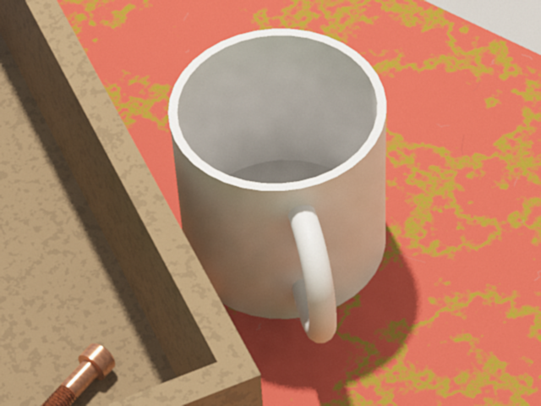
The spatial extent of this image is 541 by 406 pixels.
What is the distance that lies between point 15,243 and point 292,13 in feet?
0.541

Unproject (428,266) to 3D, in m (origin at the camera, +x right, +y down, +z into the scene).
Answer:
(0.061, 0.024, 0.815)

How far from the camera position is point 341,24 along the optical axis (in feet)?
2.950

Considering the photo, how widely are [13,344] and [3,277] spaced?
0.033 metres

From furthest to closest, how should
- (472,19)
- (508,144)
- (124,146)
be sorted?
(472,19) > (508,144) > (124,146)

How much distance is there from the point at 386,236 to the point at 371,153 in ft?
0.247

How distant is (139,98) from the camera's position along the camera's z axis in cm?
87.7

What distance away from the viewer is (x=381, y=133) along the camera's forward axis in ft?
2.496

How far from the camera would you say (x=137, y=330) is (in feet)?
2.616

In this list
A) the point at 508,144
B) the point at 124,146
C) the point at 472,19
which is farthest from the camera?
the point at 472,19

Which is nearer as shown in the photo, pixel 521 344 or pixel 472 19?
pixel 521 344

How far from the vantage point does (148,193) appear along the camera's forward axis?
0.746 m

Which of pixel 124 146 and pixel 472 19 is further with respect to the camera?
pixel 472 19

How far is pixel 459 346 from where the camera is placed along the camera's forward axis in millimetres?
790

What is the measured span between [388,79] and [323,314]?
166 millimetres

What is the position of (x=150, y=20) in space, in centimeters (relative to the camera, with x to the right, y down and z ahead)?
(-5.1, -7.8, 90.5)

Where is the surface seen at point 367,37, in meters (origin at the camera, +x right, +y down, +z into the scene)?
(0.041, -0.070, 0.894)

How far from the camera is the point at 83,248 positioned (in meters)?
0.824

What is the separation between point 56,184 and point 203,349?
15.5 cm

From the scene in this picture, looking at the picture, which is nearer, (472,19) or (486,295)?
(486,295)

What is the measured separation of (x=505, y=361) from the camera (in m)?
0.785

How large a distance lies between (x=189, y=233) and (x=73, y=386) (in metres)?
0.073

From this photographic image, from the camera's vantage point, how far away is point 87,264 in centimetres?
81.8
